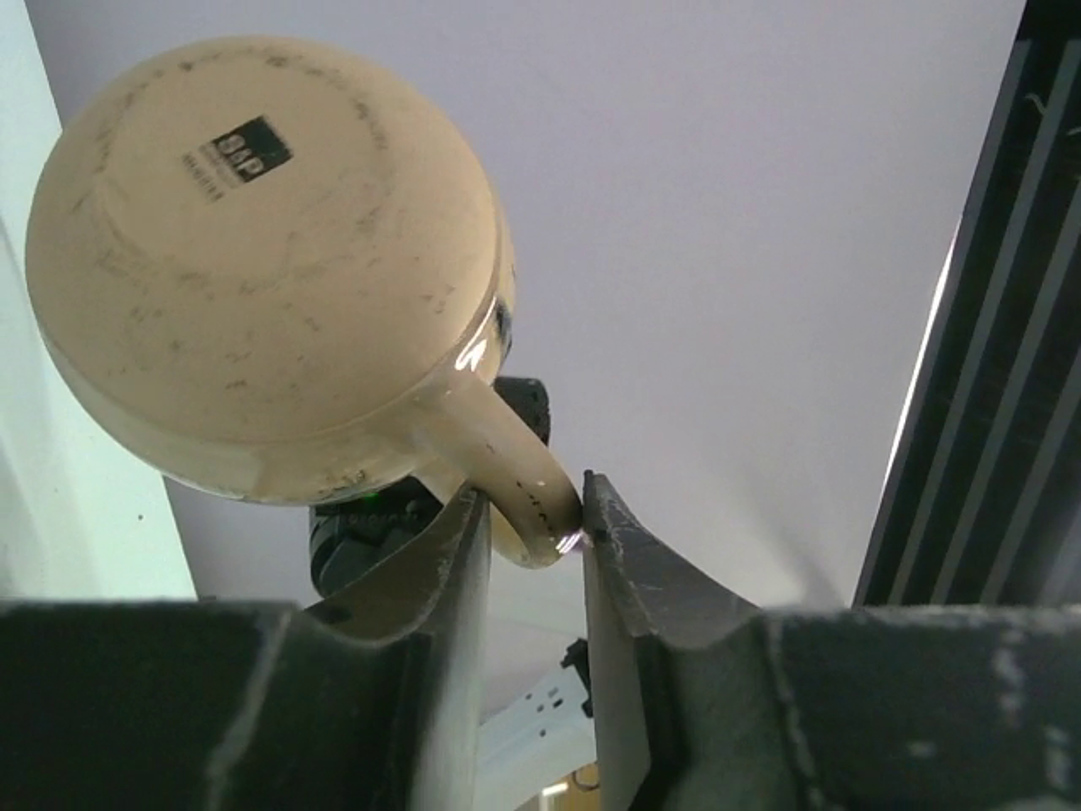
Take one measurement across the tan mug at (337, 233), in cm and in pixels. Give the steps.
True size ≈ 8.8 cm
Edges: (275, 502), (377, 66)
Size in the image = √((377 − 275)² + (502 − 66)²) = 448 px
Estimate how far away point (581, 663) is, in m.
0.491
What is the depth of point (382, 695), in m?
0.052
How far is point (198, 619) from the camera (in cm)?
3.4
